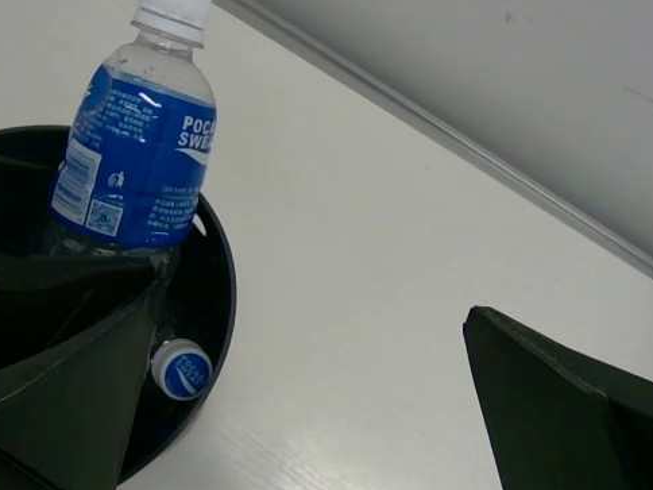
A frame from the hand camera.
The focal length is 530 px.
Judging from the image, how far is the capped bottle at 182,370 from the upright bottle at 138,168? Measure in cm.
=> I get 11.8 cm.
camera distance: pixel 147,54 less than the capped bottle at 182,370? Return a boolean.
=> True
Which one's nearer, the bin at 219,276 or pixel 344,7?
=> Looks like the bin at 219,276.
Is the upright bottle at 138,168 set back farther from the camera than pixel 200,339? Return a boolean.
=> False
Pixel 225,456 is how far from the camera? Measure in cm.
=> Roughly 45.8 cm.
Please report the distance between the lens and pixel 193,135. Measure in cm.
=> Roughly 23.2 cm from the viewpoint.
